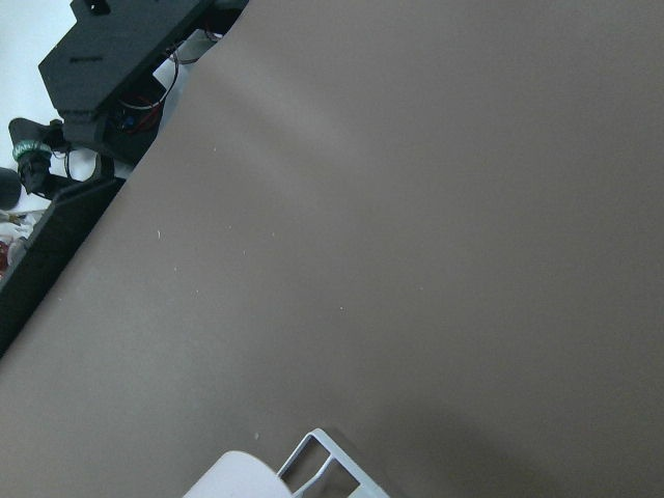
<question>How far into the scene is the spot at pixel column 236, row 385, counting from the camera? In centimeters, please. No need to be exact.</question>
<answer>Maybe 44 cm.</answer>
<question>Looking at this photo, what's the depth of the spot at pixel column 626, row 168? In centimeters, please. No need to be exact.</question>
<answer>Roughly 32 cm from the viewpoint.</answer>
<question>Give me the range from the camera to the spot at pixel column 365, row 250. In centimeters, please. No need to be exact.</question>
<answer>I'd say 39 cm.</answer>
<question>Between the spot at pixel column 131, row 469 and the spot at pixel column 382, row 24, how far is it? In centimeters, please. No need to be exact.</question>
<answer>About 48 cm apart.</answer>
<question>Report the depth value at the spot at pixel column 504, row 129. In centimeters, please. No need to be exact.</question>
<answer>I'd estimate 35 cm.</answer>
<question>Estimate depth: the spot at pixel column 382, row 24. In centimeters, please. No need to be exact.</question>
<answer>About 40 cm.</answer>
